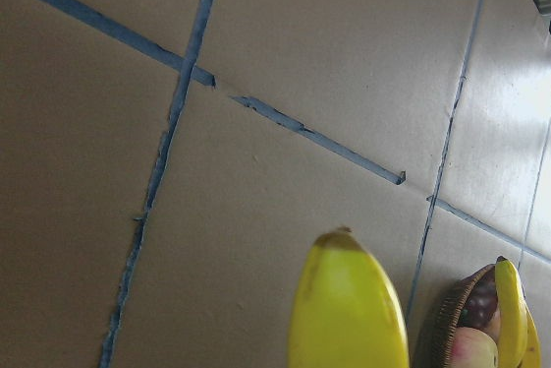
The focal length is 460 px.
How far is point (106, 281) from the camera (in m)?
0.303
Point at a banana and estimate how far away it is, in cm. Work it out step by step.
Location: (348, 348)
Edge pixels: (289, 335), (405, 332)
Size in pixels = √((405 − 289)² + (335 − 332)²) = 116 px
Actual size ≈ 3.4 cm
Depth = focal length × actual size ÷ size in pixels = 460 × 3.4 ÷ 116 = 13.5 cm
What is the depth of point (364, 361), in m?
0.123
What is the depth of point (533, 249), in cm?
96.1
